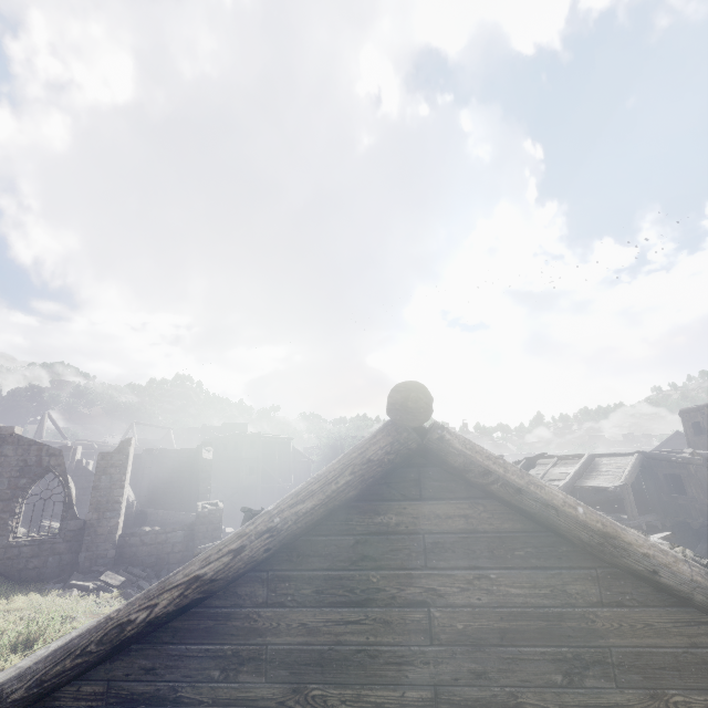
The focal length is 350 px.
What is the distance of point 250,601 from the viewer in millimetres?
3330

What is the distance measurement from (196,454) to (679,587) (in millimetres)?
34101

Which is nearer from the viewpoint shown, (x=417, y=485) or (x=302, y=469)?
(x=417, y=485)

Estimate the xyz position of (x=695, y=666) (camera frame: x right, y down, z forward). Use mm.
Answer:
(2834, 2595, 2939)

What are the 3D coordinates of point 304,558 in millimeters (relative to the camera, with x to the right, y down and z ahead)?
(-469, 1944, 3371)

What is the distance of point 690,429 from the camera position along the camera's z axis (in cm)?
2503

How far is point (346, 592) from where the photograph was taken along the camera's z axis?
3.28 meters

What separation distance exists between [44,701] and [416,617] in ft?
11.6

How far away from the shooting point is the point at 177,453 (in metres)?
35.8

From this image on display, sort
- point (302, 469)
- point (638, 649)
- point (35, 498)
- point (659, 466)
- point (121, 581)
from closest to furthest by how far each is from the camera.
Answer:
point (638, 649) < point (121, 581) < point (659, 466) < point (35, 498) < point (302, 469)

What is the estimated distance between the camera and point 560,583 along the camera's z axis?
315 centimetres

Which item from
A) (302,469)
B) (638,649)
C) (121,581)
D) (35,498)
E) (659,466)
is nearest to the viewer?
(638,649)

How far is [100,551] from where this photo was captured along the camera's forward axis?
53.5 ft

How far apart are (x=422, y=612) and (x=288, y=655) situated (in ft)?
4.18

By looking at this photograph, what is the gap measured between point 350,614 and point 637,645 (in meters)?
2.45

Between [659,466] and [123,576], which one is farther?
[659,466]

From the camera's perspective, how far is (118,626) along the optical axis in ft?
10.8

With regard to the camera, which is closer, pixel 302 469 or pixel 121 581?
pixel 121 581

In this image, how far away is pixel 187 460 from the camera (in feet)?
118

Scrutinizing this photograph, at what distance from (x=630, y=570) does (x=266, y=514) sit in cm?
326

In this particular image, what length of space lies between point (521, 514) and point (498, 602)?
781 millimetres

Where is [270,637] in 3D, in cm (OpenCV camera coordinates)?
(-77, 261, 325)

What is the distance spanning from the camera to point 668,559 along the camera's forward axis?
3051 millimetres
